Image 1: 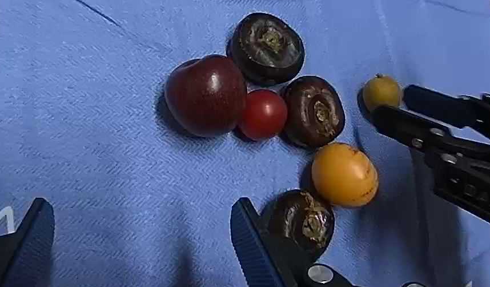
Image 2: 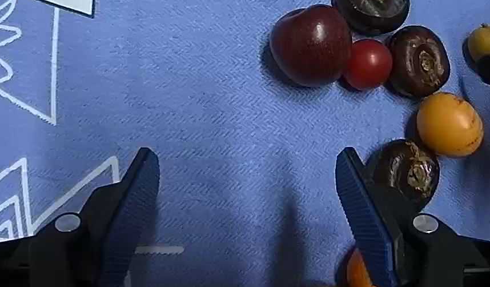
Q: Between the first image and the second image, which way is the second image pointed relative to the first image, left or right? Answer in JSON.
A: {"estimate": "left"}
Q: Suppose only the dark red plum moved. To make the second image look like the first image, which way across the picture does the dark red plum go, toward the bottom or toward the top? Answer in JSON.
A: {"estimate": "toward the bottom"}
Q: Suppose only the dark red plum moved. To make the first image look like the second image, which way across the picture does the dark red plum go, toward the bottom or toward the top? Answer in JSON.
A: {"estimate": "toward the top"}
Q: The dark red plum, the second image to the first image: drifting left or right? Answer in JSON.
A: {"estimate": "left"}
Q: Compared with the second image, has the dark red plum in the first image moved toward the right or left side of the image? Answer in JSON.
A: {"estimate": "left"}
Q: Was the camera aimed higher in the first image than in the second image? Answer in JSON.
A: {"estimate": "yes"}
